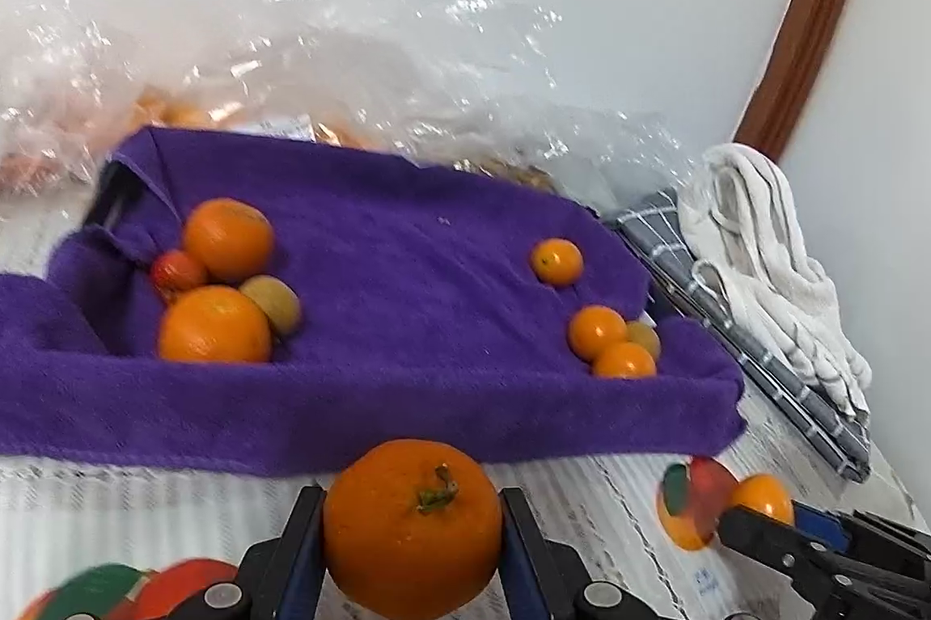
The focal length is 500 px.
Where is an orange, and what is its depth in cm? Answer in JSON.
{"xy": [413, 529], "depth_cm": 9.5}
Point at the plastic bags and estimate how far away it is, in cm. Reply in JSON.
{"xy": [290, 81], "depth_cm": 29.0}
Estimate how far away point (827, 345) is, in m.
0.31
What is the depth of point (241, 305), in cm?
16.1
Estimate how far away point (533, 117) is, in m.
0.34
